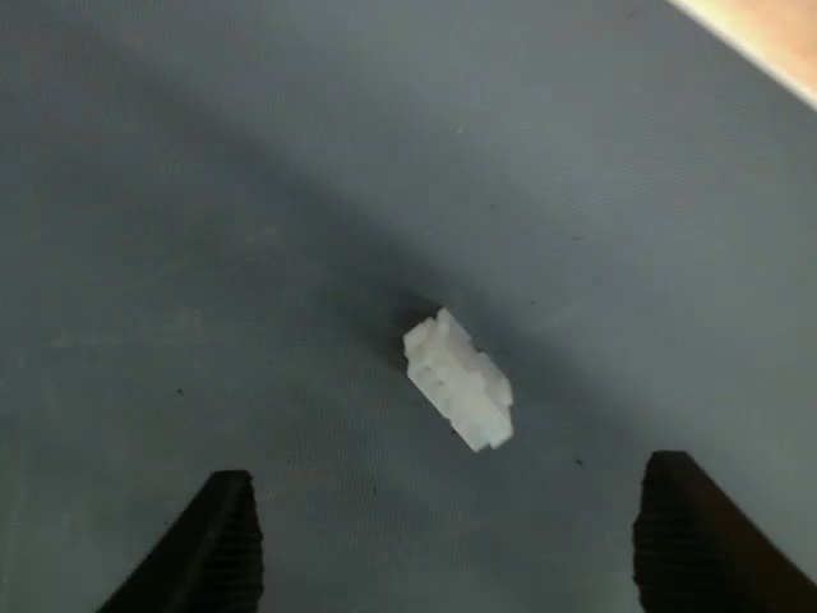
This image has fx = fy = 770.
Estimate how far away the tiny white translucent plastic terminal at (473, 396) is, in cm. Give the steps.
True size ≈ 3.1 cm
Endpoints: (413, 327), (510, 439)
Size in pixels = √((510 − 413)² + (439 − 327)²) = 148 px
Depth = focal length × true size ÷ size in pixels = 770 × 3.1 ÷ 148 = 16.1 cm
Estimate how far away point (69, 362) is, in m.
0.166
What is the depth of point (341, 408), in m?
0.170
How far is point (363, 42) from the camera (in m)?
0.151
